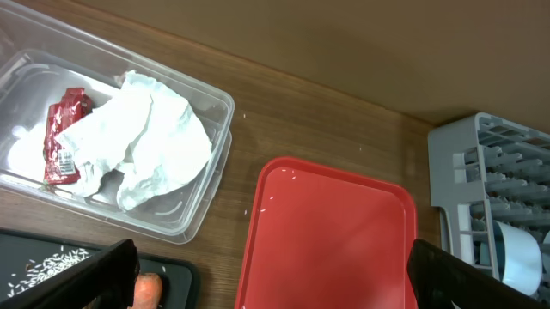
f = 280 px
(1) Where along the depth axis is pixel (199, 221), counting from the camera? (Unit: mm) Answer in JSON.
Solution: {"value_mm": 402}
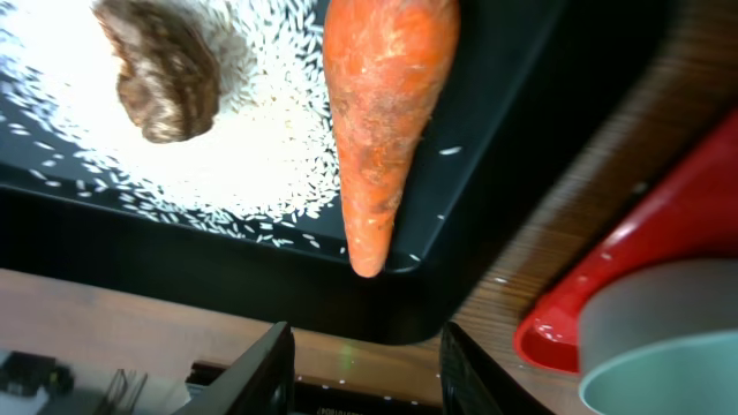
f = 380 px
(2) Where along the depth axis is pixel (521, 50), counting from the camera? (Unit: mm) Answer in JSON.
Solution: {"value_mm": 125}
